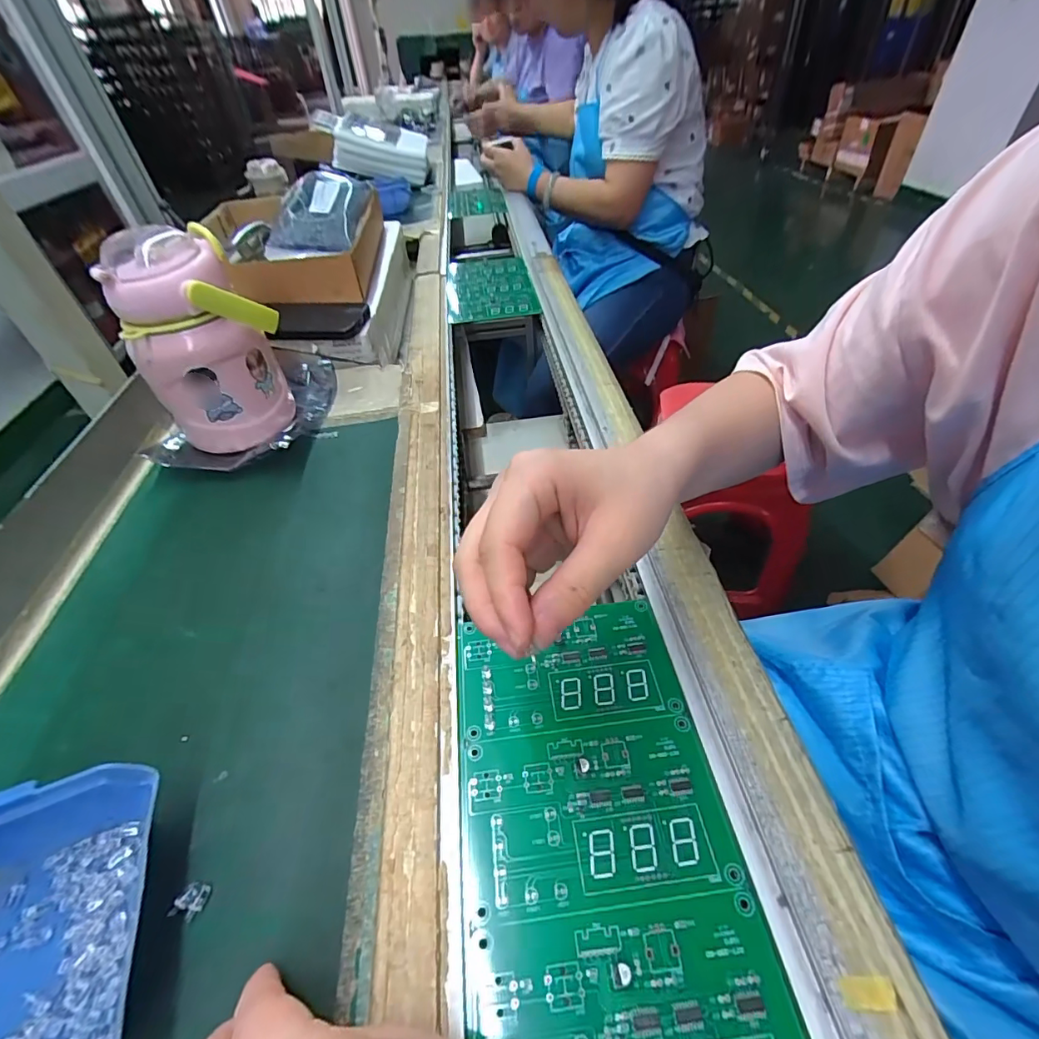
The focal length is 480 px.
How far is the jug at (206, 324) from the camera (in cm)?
42.0
